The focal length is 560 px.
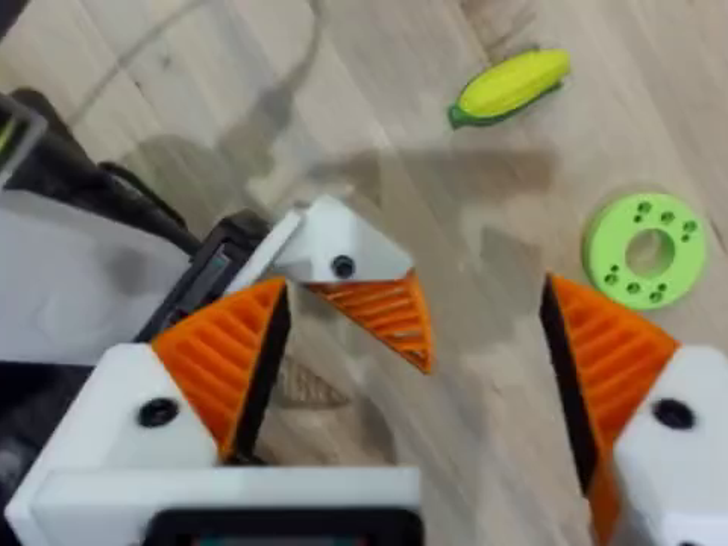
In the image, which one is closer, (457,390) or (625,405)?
(625,405)

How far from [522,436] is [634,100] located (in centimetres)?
27.7

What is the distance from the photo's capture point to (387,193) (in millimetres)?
418

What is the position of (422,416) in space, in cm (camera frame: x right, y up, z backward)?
(4.8, -11.7, -45.3)

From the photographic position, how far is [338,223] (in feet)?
0.803

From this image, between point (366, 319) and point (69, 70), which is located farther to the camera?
point (69, 70)

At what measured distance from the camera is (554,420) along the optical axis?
0.449m

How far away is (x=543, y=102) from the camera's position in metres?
0.399

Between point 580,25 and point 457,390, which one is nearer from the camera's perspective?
point 580,25

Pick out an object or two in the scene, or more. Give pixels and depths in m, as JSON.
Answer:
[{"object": "yellow vegetable", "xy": [511, 84], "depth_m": 0.370}]

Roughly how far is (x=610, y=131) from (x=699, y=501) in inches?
14.38

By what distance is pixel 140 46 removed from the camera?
0.405 meters

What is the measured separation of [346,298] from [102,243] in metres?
0.106

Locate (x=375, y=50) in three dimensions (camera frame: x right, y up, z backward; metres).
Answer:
(0.008, 0.160, -0.398)

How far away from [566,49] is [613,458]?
36.3 cm

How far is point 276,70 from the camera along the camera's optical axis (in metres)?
0.404

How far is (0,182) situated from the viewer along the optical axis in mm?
158

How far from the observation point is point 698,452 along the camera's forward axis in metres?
0.100
